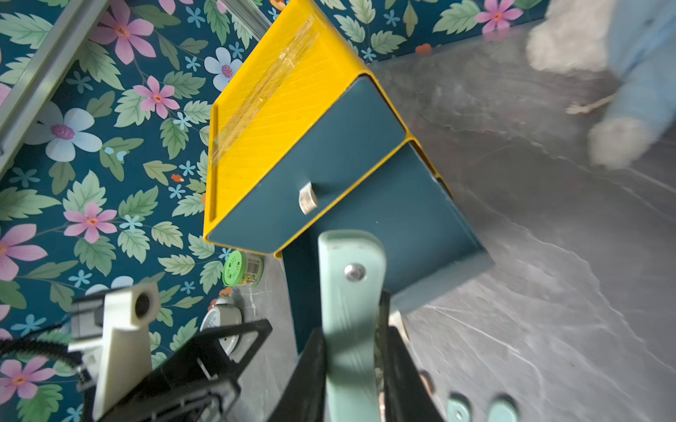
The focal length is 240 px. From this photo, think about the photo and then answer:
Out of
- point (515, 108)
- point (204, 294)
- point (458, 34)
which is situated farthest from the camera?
point (204, 294)

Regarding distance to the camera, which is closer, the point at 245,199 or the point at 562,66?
the point at 245,199

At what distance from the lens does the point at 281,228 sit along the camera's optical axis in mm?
227

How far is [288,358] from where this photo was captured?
387 millimetres

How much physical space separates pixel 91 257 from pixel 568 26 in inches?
30.45

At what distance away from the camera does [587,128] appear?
0.258 metres

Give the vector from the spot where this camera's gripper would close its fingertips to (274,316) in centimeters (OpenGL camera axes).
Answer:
(-13.9, -14.1, -34.3)

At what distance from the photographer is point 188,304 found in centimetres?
57.3

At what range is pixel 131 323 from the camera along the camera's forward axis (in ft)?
0.631

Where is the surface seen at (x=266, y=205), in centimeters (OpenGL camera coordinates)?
(-6.9, 0.1, -19.9)

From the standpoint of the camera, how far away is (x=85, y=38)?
1.247ft

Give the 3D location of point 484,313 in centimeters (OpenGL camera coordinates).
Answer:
(14.6, -10.9, -25.6)

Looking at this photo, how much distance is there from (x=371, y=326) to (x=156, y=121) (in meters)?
0.594

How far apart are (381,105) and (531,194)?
21.8 centimetres

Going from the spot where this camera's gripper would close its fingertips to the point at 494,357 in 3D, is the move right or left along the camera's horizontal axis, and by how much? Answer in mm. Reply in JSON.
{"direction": "right", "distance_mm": 147}

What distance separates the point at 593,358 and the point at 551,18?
305 mm

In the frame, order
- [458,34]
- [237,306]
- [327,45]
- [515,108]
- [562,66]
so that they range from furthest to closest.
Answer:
[237,306] > [458,34] > [515,108] > [562,66] > [327,45]

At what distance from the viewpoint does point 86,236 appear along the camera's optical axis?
436 millimetres

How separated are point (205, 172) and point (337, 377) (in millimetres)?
587

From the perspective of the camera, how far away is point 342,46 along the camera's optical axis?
0.172 metres

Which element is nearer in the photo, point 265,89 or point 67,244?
point 265,89

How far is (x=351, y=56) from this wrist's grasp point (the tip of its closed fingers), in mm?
161

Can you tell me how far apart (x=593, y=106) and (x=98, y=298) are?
0.504m

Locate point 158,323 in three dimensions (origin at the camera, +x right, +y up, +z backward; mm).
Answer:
(-432, -249, -537)

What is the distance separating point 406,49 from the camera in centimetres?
46.2

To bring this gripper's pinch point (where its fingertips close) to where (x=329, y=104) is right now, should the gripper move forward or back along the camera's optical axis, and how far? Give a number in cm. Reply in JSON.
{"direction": "forward", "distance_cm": 5.8}

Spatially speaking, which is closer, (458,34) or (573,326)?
(573,326)
